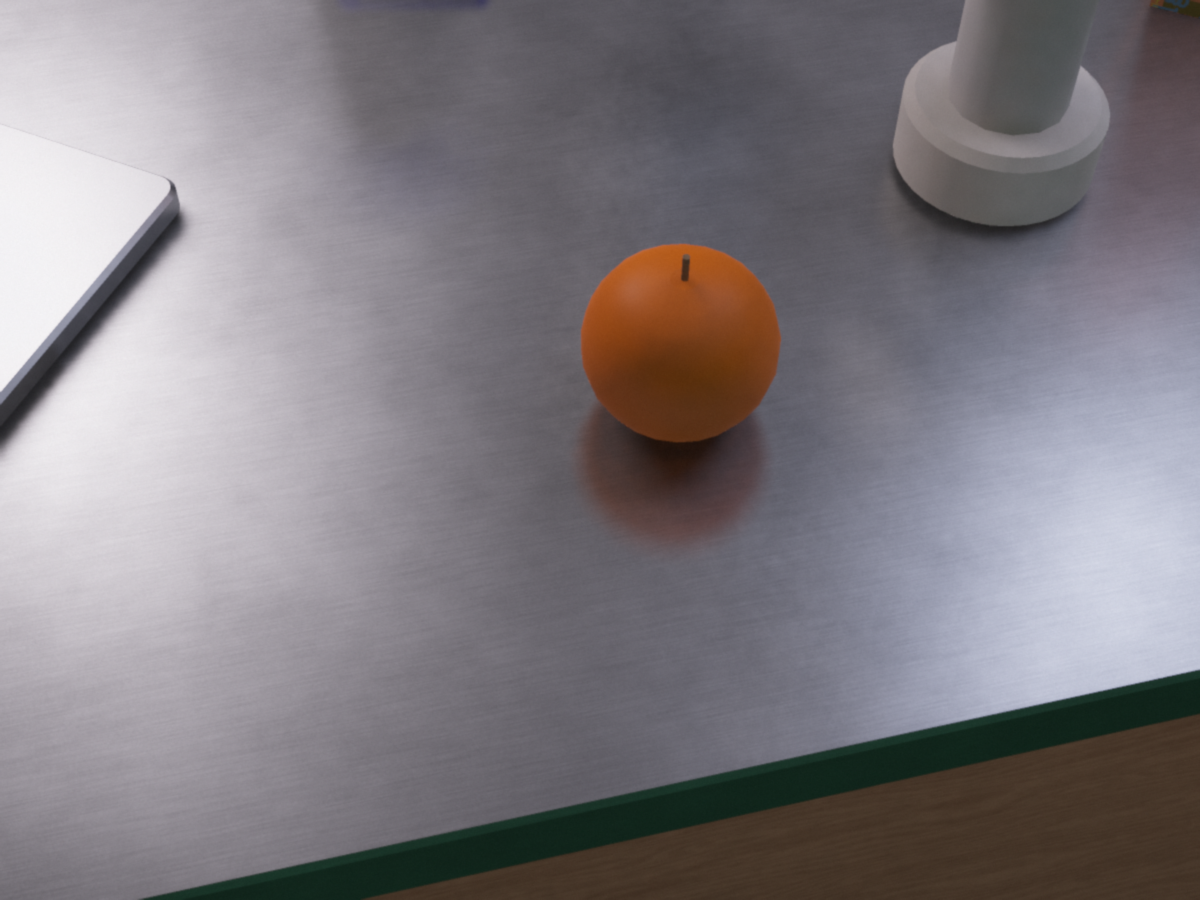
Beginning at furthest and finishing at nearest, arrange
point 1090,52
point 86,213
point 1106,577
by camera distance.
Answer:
1. point 1090,52
2. point 86,213
3. point 1106,577

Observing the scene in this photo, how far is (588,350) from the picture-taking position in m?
0.578

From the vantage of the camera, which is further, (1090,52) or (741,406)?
(1090,52)

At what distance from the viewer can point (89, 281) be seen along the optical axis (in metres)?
0.631

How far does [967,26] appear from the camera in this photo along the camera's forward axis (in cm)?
63.3

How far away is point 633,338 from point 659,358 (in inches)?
0.43

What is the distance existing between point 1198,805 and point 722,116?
95.8 centimetres

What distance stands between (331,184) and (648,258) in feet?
0.542

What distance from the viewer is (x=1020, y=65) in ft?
2.052

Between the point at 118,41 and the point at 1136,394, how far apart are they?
0.436m

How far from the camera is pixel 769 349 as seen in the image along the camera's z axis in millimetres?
572

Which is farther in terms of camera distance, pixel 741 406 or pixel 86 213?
pixel 86 213

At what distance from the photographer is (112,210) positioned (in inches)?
25.72

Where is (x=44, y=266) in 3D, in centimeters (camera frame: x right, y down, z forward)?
(-20.2, -6.7, 63.5)

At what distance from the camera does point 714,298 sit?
562 millimetres

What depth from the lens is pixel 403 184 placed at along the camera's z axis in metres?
0.681

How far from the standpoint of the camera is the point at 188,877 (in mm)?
502

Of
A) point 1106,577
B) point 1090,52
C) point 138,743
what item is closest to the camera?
point 138,743

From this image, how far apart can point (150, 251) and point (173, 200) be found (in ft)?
0.071

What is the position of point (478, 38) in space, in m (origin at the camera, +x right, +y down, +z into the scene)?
(-0.051, -0.174, 0.736)

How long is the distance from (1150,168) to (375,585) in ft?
1.158

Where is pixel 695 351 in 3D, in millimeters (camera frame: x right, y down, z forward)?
(31, -31, 557)

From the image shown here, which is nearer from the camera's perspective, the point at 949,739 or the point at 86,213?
the point at 949,739
